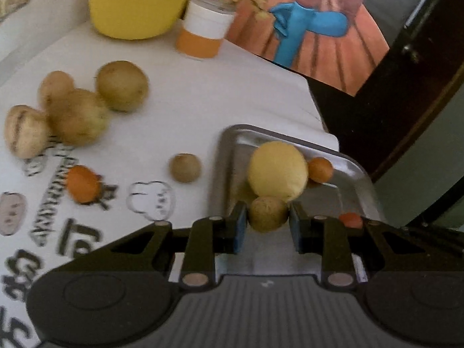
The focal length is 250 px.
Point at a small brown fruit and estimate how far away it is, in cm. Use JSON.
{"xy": [268, 218], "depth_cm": 14.2}
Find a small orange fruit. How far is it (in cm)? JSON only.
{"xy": [82, 183], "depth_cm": 14.3}
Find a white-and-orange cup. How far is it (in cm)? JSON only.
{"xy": [206, 26], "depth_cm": 34.5}
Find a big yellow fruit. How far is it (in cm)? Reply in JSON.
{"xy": [278, 170], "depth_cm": 21.5}
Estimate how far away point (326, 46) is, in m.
0.748
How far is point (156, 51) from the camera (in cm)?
35.1
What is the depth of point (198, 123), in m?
0.280
